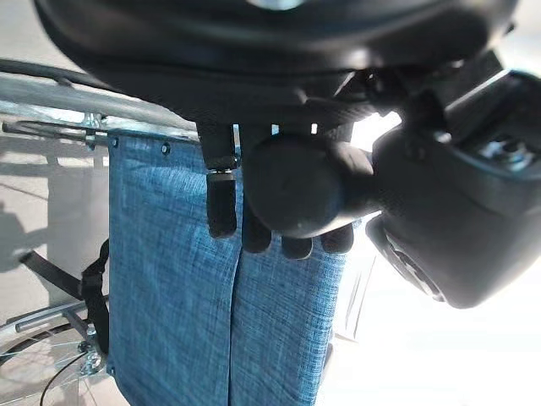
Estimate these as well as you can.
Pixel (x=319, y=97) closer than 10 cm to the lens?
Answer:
Yes
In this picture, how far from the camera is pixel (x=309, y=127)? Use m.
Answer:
Around 0.085 m
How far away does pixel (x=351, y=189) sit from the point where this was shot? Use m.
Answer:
Around 0.085 m
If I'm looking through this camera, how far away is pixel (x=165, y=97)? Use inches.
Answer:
Around 2.5 in
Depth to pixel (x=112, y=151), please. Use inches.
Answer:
Around 16.3 in
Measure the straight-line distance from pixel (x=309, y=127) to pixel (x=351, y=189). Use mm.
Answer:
Around 25 mm
